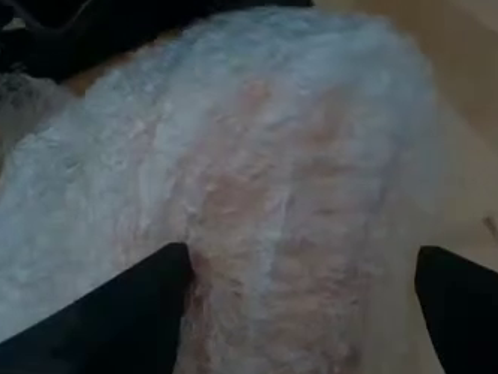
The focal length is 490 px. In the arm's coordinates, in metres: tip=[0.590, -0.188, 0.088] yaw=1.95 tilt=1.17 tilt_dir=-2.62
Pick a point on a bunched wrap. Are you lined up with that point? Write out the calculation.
Bunched wrap: at (298, 344)
Where the gripper would land, going straight down: (301, 268)
Offset right in the picture ≈ -0.003 m
Offset up in the picture ≈ -0.014 m
Picture right, in the arm's axes = (cos(yaw), sin(yaw)) = (cos(1.95), sin(1.95)) = (-0.370, 0.929)
Picture up, in the arm's axes = (-sin(yaw), cos(yaw)) = (-0.929, -0.370)
Move = offset right · picture right + offset up · picture up = -0.003 · (-0.370, 0.929) + (-0.014) · (-0.929, -0.370) = (0.014, 0.002) m
Goal = tip + move = (0.590, -0.188) + (0.014, 0.002) = (0.604, -0.186) m
Distance to move = √(0.014² + 0.002²) = 0.014 m
Lined up (within 0.02 m)? 0.014 < 0.02, so yes
